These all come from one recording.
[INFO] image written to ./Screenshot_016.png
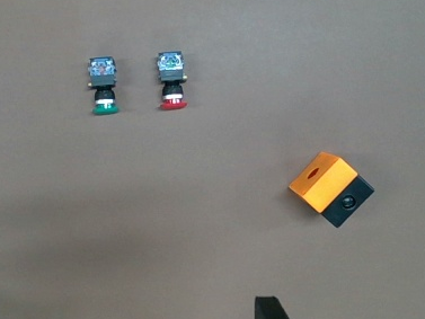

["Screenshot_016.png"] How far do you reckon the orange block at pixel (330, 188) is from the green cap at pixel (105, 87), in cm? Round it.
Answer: 34
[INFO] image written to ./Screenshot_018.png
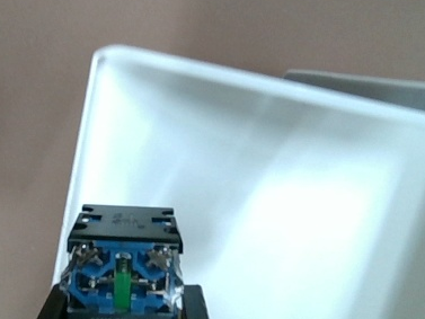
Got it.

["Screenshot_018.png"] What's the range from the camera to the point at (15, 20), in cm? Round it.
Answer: 31
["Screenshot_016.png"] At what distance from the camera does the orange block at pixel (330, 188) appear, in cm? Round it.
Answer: 60
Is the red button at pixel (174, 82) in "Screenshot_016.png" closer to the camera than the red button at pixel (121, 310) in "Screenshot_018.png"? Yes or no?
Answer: No
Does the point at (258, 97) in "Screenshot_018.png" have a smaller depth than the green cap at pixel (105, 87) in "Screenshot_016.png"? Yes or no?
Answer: Yes
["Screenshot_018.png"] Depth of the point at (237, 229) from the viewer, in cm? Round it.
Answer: 23
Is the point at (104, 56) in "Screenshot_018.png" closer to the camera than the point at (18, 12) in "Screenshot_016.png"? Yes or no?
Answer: Yes
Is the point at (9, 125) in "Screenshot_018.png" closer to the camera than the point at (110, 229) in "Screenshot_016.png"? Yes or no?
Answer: Yes
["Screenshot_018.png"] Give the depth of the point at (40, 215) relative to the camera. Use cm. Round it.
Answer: 35
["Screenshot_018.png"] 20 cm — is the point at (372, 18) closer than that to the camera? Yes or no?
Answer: No
